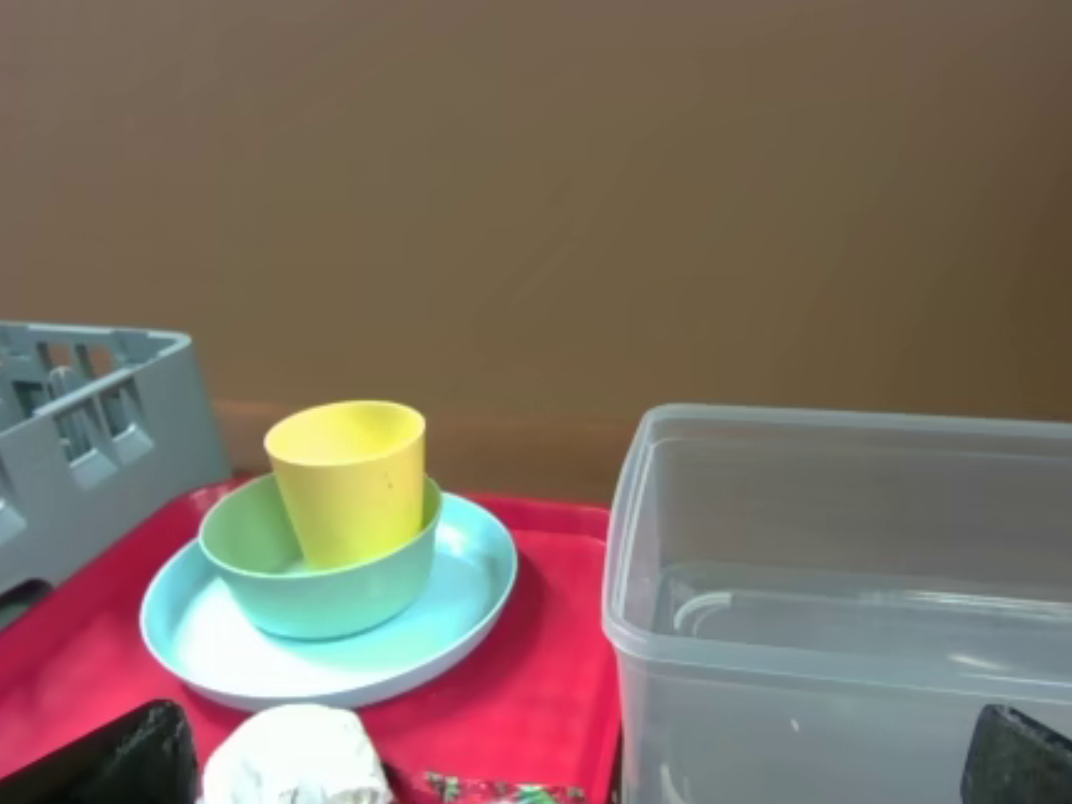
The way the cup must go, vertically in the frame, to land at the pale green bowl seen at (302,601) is down.
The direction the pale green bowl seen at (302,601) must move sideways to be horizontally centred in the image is right.
